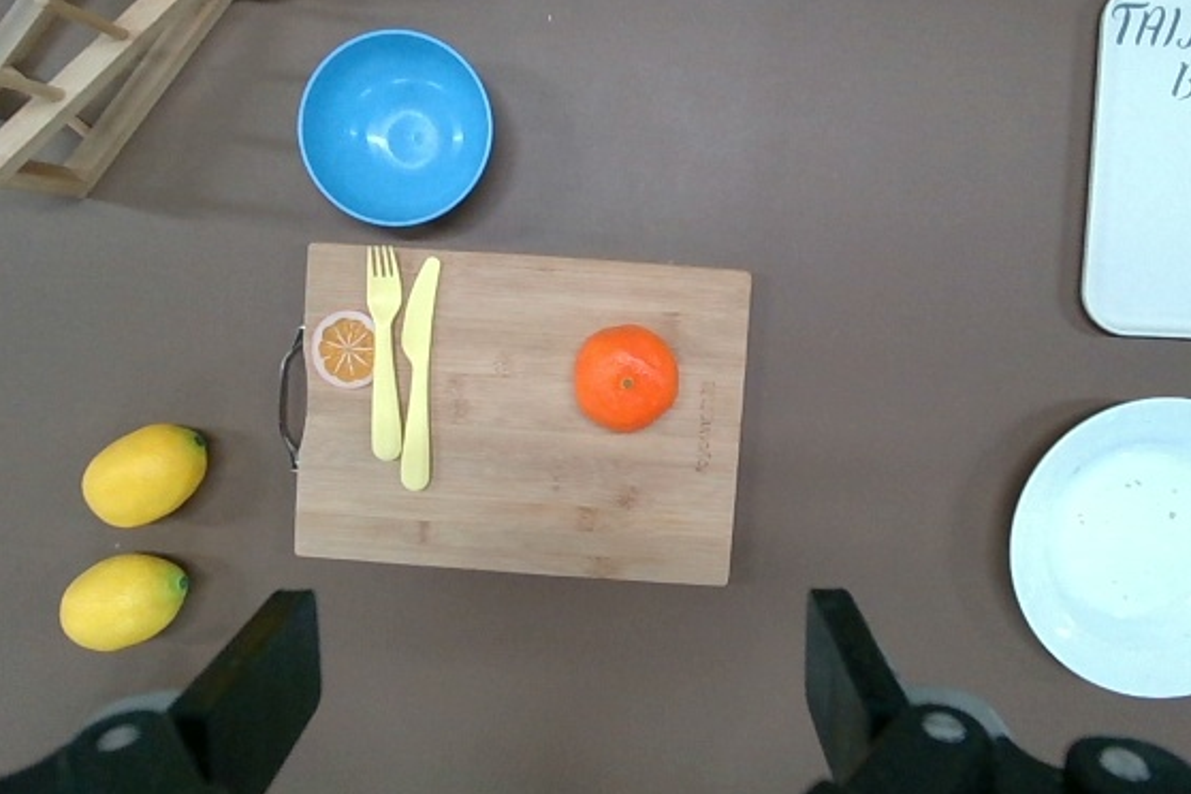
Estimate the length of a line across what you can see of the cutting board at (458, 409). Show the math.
Physical span ≈ 32.5 cm
Edge pixels: (307, 399), (739, 429)
Span in pixels = √((739 - 307)² + (429 - 399)²) = 433 px
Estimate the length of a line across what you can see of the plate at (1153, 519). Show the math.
Physical span ≈ 22.7 cm
Edge pixels: (1151, 400), (1151, 696)
Span in pixels = 696 - 400 = 296 px
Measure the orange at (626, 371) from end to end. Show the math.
Physical span ≈ 7.3 cm
Edge pixels: (626, 325), (626, 432)
Span in pixels = 432 - 325 = 107 px
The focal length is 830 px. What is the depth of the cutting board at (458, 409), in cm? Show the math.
Depth = focal length · physical span / span in pixels = 830 · 32.5 / 433 = 62.3 cm
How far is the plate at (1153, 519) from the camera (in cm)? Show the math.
Depth = focal length · physical span / span in pixels = 830 · 22.7 / 296 = 63.7 cm
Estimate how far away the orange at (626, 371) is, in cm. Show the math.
Depth = focal length · physical span / span in pixels = 830 · 7.3 / 107 = 56.6 cm
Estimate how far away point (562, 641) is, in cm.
63.7
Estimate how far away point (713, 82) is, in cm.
62.2
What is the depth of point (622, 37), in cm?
62.1
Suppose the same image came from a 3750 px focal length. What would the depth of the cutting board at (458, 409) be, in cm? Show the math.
Depth = focal length · physical span / span in pixels = 3750 · 32.5 / 433 = 281.5 cm
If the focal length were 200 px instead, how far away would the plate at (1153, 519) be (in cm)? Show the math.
Depth = focal length · physical span / span in pixels = 200 · 22.7 / 296 = 15.3 cm
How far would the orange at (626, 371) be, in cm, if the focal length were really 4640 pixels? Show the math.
Depth = focal length · physical span / span in pixels = 4640 · 7.3 / 107 = 316.6 cm
